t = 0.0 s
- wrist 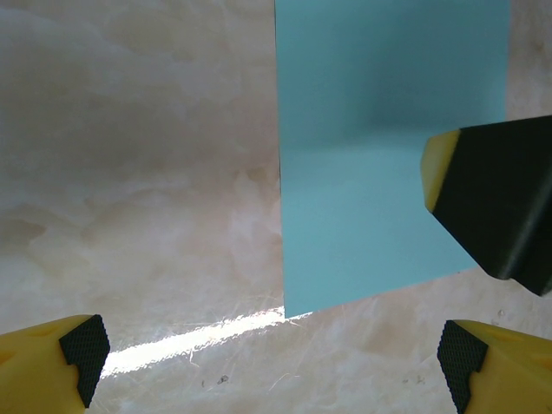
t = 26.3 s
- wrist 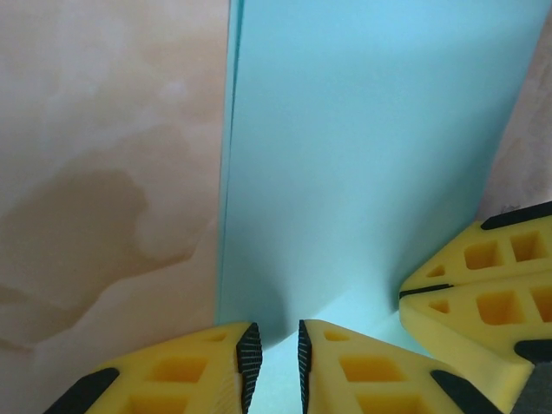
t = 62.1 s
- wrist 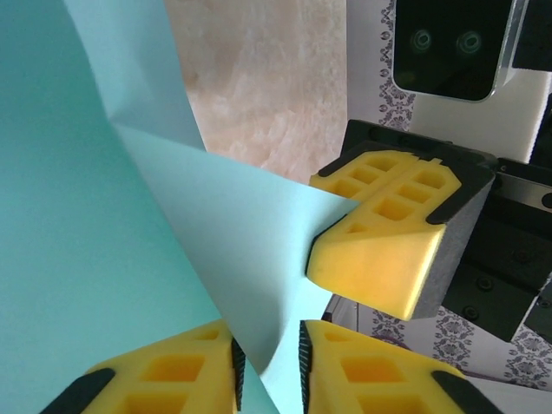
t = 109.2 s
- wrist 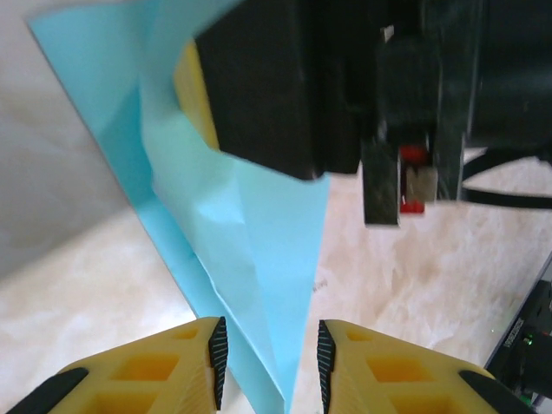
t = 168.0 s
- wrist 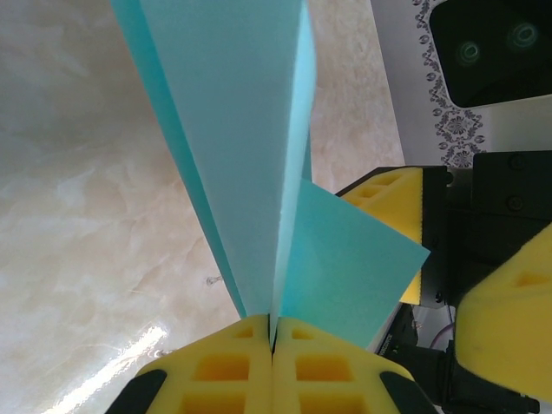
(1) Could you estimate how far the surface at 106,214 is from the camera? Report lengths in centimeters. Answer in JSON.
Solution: {"result_cm": 17.8}
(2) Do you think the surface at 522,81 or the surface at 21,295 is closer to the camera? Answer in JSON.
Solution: {"result": "surface at 522,81"}
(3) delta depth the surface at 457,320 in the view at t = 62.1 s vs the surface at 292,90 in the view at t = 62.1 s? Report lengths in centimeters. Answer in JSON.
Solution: {"result_cm": 31.9}
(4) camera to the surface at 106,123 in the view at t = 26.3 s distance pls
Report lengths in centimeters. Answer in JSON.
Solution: {"result_cm": 6.1}
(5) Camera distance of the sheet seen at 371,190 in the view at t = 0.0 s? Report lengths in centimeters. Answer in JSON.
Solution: {"result_cm": 20.3}
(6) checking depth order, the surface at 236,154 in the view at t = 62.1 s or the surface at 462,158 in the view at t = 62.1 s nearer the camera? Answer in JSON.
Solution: {"result": "surface at 462,158 in the view at t = 62.1 s"}
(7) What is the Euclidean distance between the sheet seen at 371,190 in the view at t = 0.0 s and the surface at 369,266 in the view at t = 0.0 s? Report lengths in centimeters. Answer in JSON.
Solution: {"result_cm": 4.6}
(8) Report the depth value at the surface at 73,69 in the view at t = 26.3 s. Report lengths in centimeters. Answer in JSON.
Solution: {"result_cm": 5.6}
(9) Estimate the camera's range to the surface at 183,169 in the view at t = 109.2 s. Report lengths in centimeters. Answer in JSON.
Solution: {"result_cm": 14.5}
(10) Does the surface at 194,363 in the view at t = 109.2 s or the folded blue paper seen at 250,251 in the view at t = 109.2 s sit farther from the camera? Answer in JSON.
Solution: {"result": "folded blue paper seen at 250,251 in the view at t = 109.2 s"}
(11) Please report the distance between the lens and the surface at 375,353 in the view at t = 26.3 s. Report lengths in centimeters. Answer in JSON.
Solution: {"result_cm": 7.1}
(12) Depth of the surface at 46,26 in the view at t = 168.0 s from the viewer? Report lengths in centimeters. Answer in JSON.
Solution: {"result_cm": 16.3}
